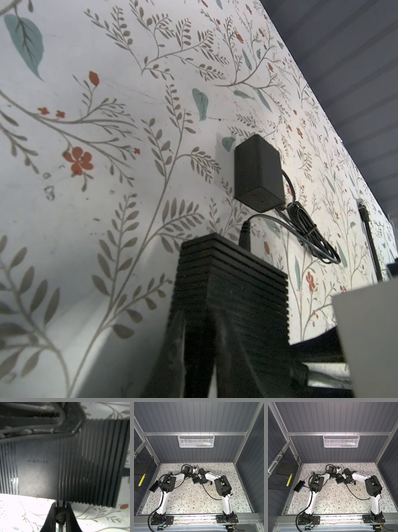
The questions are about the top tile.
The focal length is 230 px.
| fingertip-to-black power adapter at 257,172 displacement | 4.4 centimetres to the right / 2.4 centimetres up / 9.7 centimetres forward. |
